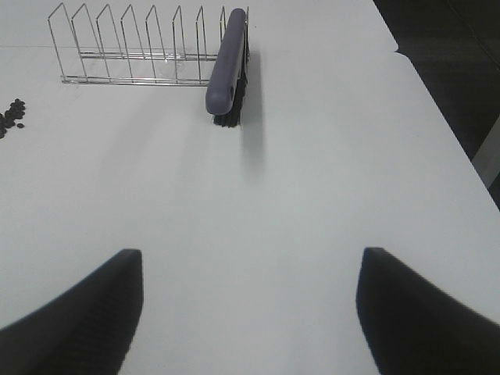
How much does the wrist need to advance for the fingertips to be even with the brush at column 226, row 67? 15.2 in
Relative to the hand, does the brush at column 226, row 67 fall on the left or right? left
